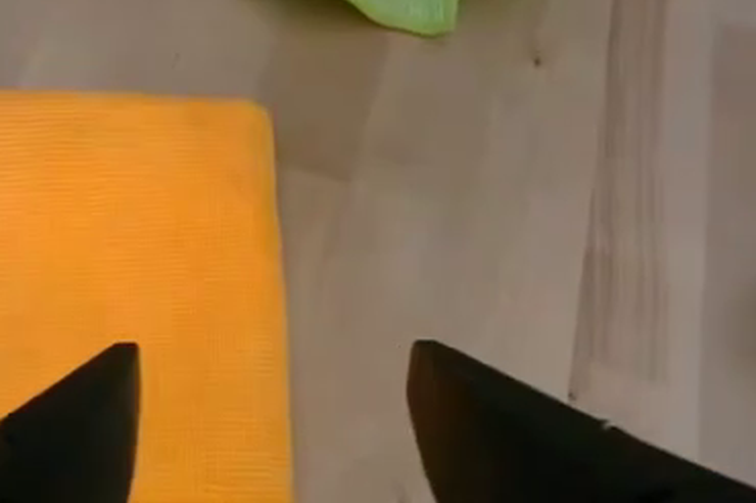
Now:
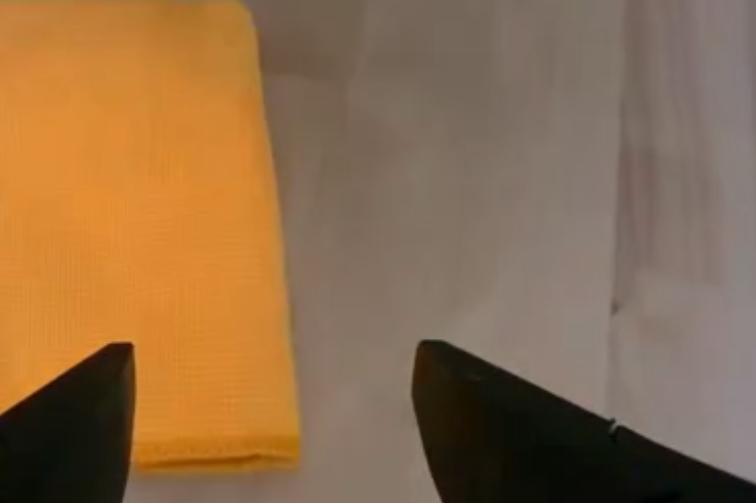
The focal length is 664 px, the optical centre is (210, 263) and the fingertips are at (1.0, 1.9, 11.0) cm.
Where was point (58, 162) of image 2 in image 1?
[93, 242]
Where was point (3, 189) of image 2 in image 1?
[44, 265]
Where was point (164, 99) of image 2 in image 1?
[189, 193]
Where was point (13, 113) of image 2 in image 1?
[54, 196]
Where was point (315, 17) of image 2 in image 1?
[326, 116]
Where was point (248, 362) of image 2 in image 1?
[250, 437]
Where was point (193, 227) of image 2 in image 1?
[209, 309]
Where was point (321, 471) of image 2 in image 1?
out of view
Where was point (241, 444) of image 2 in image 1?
out of view
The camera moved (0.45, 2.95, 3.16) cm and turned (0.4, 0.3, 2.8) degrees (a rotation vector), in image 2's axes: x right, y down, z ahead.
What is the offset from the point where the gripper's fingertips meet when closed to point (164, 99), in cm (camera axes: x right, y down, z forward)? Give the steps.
Same point in image 1: (189, 193)
Lens distortion: small
With the camera's turn undone = (189, 193) rotated by (-0.4, -0.3, -2.8) degrees = (182, 199)
Parallax in y = 199 - 99 = 100 px
Pixels from centre = 199 - 263 = -64 px
Depth = (focal length · move down - pixels from centre · move ahead) / parallax = (664 · 2.95 - (-64) · 3.16) / 100 = (1958.8 - (-202.24)) / 100 = 2161.04 / 100 = 21.6 cm
Right of the camera = (x - centre x) · depth / focal length = (164 - 210) · 21.6 / 664 = -1.5 cm
Down from the camera = (y - centre y) · depth / focal length = (99 - 263) · 21.6 / 664 = -5.3 cm
Offset = (right, down, depth) - fingertips = (-1.5, -5.3, 21.6) - (1.0, 1.9, 11.0) = (-2.5, -7.2, 10.6) cm
Would the fingertips close on that exact spot? no
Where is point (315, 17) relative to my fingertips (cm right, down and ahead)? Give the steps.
Same point in image 1: (326, 116)
Lens distortion: small
With the camera's turn undone = (326, 116) rotated by (-0.4, -0.3, -2.8) degrees = (315, 116)
Parallax in y = 116 - 17 = 99 px
Pixels from centre = 116 - 263 = -147 px
Depth = (focal length · move down - pixels from centre · move ahead) / parallax = (664 · 2.95 - (-147) · 3.16) / 99 = (1958.8 - (-464.52)) / 99 = 2423.32 / 99 = 24.5 cm
Right of the camera = (x - centre x) · depth / focal length = (315 - 210) · 24.5 / 664 = 3.9 cm
Down from the camera = (y - centre y) · depth / focal length = (17 - 263) · 24.5 / 664 = -9.1 cm
Offset = (right, down, depth) - fingertips = (3.9, -9.1, 24.5) - (1.0, 1.9, 11.0) = (2.9, -11.0, 13.5) cm
Would the fingertips close on that exact spot? no
